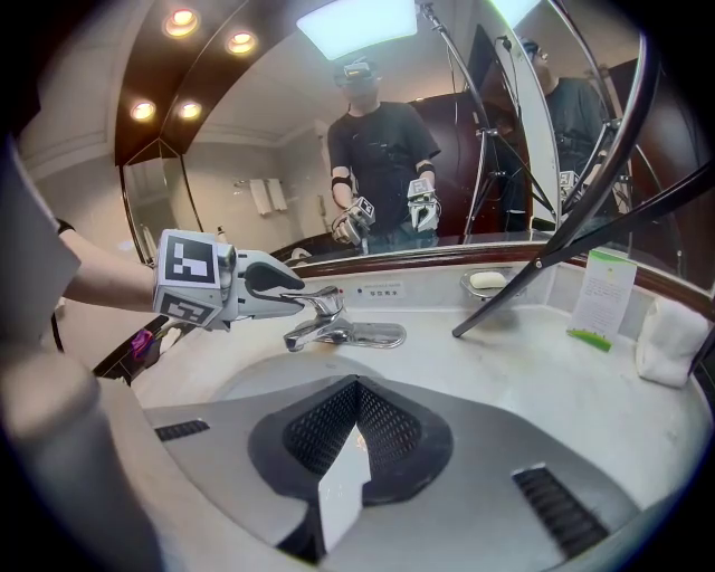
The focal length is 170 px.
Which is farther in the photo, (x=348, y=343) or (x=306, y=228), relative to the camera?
(x=306, y=228)

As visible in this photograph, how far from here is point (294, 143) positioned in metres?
1.46

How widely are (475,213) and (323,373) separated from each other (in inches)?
19.77

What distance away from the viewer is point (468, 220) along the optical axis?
37.0cm

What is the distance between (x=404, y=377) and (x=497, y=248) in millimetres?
269

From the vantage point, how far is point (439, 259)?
0.961 feet

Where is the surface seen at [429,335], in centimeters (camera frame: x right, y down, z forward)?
(12.8, 8.5, 29.0)

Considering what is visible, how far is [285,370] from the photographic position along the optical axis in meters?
0.29

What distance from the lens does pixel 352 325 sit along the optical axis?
0.34 m

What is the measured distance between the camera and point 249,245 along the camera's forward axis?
1383 mm

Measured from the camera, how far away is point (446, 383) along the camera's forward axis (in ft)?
0.66

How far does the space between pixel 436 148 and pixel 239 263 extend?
0.90m

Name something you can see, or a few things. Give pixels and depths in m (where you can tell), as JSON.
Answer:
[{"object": "folded towel", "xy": [670, 340]}, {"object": "spout", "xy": [303, 335], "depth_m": 0.242}, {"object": "lever", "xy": [324, 297], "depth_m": 0.295}, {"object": "green card", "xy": [604, 293]}]

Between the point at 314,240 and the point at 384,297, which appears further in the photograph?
the point at 314,240

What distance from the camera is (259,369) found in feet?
1.01

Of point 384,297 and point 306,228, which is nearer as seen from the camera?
point 384,297

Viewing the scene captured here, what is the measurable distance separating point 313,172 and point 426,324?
6.357ft

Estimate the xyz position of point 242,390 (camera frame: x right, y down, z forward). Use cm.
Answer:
(-22.6, 19.7, 26.2)
